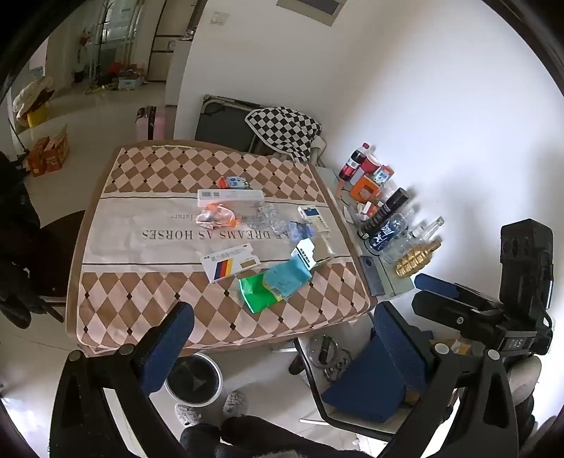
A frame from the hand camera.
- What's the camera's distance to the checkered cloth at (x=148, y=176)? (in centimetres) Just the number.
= 58.3
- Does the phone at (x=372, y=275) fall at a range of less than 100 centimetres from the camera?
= Yep.
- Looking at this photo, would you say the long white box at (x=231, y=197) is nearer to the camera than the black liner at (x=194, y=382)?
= Yep.
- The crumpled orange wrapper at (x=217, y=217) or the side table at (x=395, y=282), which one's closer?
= crumpled orange wrapper
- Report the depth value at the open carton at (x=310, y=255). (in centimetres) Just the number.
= 56.0
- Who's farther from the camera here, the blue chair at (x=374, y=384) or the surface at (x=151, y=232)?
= blue chair at (x=374, y=384)
